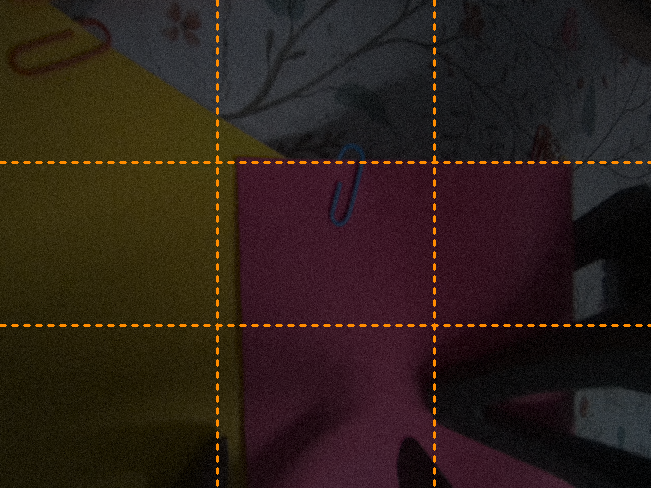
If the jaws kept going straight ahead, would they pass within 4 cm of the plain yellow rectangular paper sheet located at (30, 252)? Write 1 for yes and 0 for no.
0
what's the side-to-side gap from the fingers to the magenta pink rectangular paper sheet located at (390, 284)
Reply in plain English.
Roughly 2.7 cm right for the magenta pink rectangular paper sheet located at (390, 284).
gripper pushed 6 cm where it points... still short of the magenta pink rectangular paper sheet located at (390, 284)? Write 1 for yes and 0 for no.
0
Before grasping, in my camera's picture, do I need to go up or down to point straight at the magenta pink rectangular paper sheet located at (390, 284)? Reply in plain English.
Up.
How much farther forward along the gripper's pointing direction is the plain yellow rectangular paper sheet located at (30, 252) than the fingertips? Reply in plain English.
Around 0.7 cm to go.
